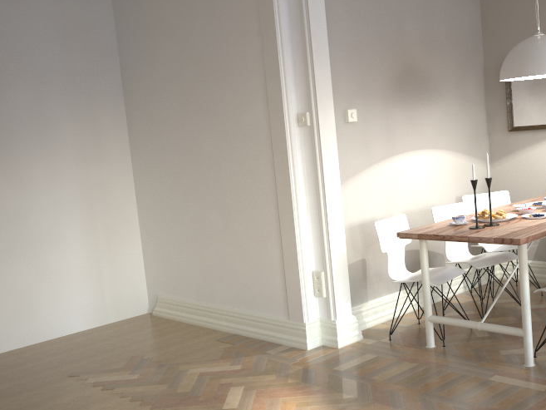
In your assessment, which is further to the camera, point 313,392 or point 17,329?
point 17,329

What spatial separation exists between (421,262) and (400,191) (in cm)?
102

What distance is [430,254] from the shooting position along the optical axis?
565cm

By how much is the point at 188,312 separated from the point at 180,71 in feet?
6.07

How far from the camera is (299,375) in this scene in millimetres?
4305

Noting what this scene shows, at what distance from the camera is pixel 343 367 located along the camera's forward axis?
436 centimetres

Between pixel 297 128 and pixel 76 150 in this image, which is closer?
pixel 297 128

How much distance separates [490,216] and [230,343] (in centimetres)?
199

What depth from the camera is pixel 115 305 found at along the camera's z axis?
6136mm

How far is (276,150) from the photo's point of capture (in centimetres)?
478

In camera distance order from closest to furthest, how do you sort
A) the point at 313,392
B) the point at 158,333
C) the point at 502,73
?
the point at 313,392 < the point at 502,73 < the point at 158,333

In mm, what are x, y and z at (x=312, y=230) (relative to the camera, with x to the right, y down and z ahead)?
(263, 169, 4826)

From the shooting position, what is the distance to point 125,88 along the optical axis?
20.1 feet

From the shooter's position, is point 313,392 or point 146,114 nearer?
point 313,392

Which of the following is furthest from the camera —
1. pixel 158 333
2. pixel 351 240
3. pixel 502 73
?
pixel 158 333

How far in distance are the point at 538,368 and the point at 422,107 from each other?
2.32 meters

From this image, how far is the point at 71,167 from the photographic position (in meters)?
5.88

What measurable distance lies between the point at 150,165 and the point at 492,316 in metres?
2.89

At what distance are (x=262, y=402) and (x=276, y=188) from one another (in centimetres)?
148

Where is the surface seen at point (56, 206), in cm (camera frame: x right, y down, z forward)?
(-167, 1, 580)

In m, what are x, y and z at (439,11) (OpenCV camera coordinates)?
(1.29, -1.51, 5.69)

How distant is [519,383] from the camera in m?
3.79

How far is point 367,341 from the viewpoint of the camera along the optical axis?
15.8ft
